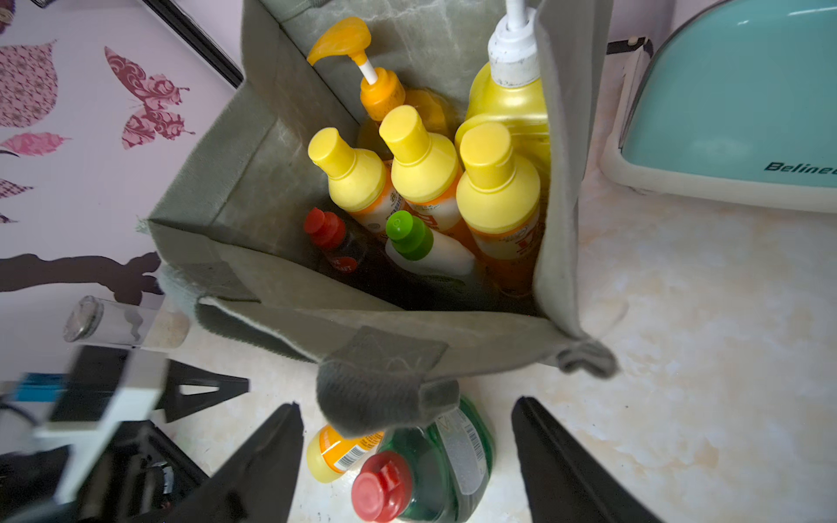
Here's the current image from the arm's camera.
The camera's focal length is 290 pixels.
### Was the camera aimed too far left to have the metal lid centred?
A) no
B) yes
A

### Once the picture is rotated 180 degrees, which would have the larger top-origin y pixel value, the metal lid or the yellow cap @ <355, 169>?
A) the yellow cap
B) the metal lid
A

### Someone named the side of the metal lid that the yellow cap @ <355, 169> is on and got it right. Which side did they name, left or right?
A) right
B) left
A

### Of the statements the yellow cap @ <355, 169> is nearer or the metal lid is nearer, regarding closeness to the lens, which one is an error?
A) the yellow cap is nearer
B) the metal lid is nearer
B

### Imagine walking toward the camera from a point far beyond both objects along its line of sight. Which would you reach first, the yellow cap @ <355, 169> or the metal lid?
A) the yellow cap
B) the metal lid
B

